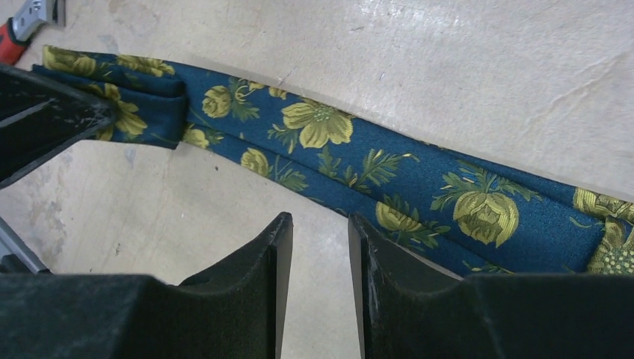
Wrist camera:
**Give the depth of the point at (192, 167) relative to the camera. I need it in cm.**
23.7 cm.

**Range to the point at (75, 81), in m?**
0.173 m.

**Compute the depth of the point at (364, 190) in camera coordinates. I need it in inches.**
6.5 in.

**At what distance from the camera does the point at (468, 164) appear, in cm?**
14.5 cm.

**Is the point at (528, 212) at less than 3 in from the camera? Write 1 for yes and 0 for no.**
0

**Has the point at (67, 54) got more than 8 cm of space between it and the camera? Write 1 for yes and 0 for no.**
1

